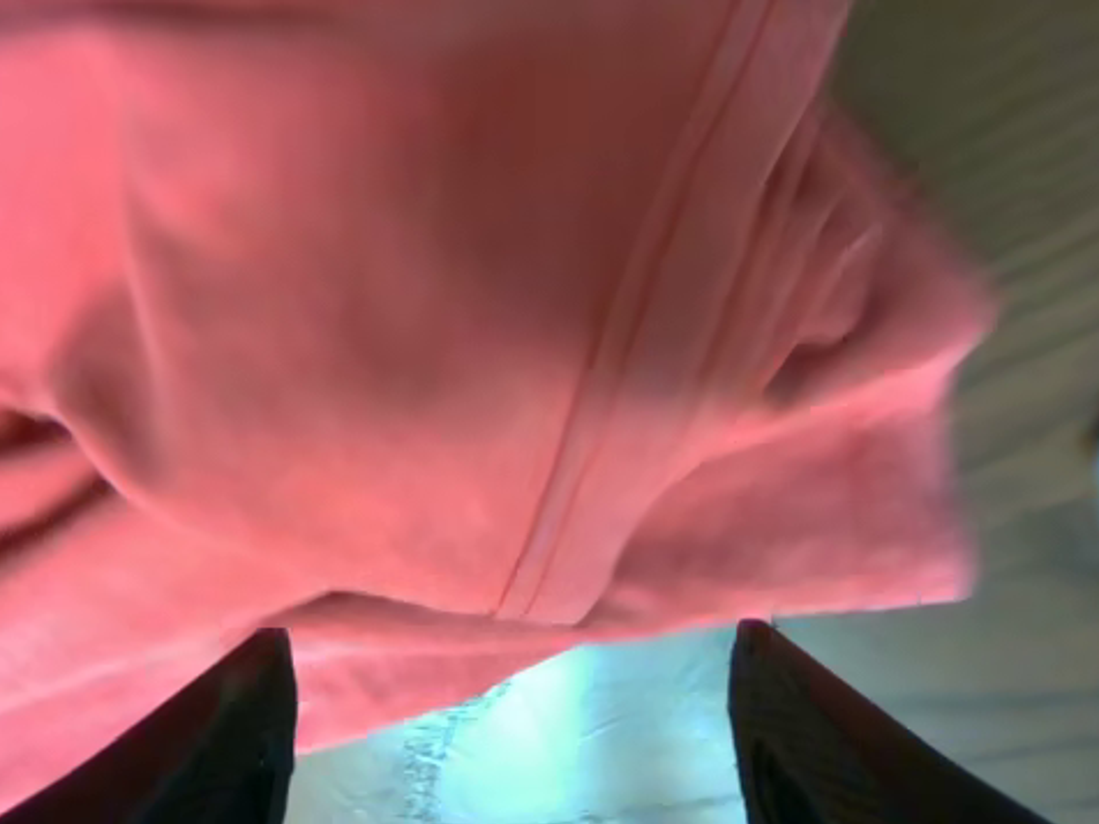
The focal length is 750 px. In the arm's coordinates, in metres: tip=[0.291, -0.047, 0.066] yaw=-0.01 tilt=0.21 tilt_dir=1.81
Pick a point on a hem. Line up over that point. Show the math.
Hem: at (589, 478)
Going straight down, the gripper lands at: (525, 506)
Error right in the image ≈ 0.014 m
Error up in the image ≈ 0.007 m
Image right, in the arm's axes = (cos(yaw), sin(yaw)) = (cos(-0.01), sin(-0.01)) = (1.000, -0.010)
Image up, in the arm's axes = (-sin(yaw), cos(yaw)) = (0.010, 1.000)
Move = error right × image right + error up × image up = 0.014 × (1.000, -0.010) + 0.007 × (0.010, 1.000) = (0.014, 0.007) m
Goal = tip + move = (0.291, -0.047) + (0.014, 0.007) = (0.305, -0.040) m
Distance to move = √(0.014² + 0.007²) = 0.016 m
Lined up before the move (within 0.02 m)? 0.016 < 0.02, so yes
